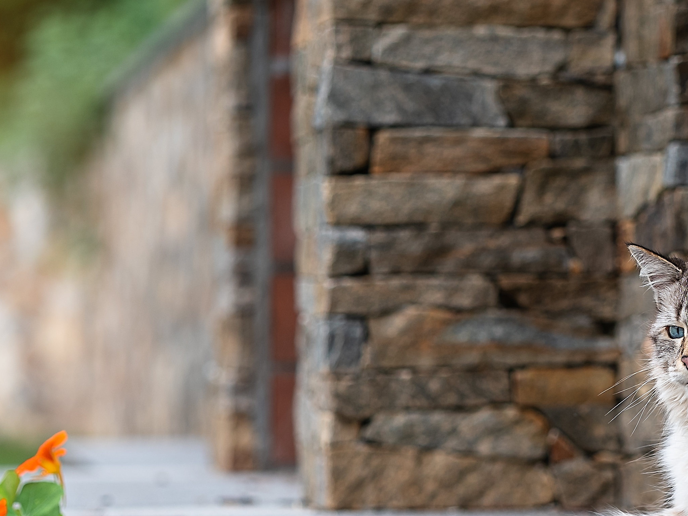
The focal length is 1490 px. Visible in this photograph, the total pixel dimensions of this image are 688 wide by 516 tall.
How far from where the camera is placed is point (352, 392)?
3.46 m

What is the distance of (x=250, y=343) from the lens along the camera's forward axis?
16.2 feet

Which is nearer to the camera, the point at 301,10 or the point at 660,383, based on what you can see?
the point at 660,383

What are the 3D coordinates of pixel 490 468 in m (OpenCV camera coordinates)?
(0.34, 0.50, 3.49)

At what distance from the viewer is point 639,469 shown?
335 centimetres

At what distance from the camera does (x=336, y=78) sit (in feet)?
11.3

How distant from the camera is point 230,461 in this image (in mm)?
4828

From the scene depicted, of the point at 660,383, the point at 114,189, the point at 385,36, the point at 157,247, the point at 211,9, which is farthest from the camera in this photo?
the point at 114,189

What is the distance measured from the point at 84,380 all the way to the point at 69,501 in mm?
7050

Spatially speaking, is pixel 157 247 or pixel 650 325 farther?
pixel 157 247

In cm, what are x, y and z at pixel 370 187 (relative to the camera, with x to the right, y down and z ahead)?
(6, -16, 347)

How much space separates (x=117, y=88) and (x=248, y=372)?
571 centimetres

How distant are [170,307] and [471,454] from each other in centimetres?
475

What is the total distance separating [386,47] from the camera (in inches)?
136

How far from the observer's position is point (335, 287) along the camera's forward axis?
3470 mm

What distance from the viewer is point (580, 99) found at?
3520 millimetres

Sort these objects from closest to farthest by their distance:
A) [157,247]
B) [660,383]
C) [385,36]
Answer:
[660,383]
[385,36]
[157,247]

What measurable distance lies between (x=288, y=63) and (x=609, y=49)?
1.71 metres

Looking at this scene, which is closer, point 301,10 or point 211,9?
point 301,10

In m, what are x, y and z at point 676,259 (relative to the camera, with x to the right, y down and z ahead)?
(0.58, 0.00, 2.62)

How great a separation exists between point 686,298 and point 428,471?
1136mm

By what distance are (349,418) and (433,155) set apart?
64cm

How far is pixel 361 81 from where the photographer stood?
3.45 metres
